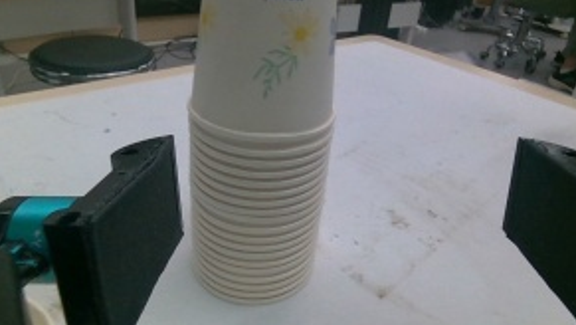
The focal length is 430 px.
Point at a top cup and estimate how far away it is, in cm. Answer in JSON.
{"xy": [262, 92], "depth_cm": 17.5}
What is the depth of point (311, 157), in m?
0.198
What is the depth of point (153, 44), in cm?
257.2
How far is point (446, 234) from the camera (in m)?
0.301
